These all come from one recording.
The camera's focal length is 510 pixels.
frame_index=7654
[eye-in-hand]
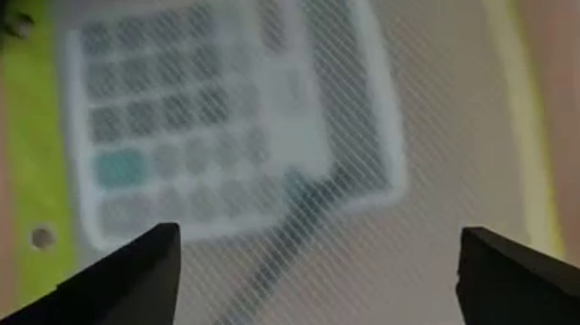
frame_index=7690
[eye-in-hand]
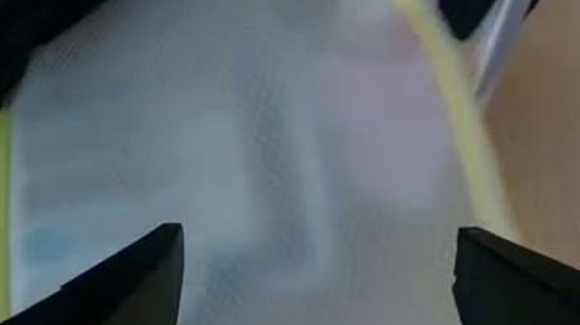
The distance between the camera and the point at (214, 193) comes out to 24.1cm.
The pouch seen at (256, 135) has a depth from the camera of 24.7cm.
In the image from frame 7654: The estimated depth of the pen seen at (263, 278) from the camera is 24.6cm.
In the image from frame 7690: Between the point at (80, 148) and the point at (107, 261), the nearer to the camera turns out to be the point at (107, 261).
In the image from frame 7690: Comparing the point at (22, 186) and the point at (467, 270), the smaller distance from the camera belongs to the point at (467, 270).
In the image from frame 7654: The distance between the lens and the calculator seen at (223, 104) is 26.2cm.
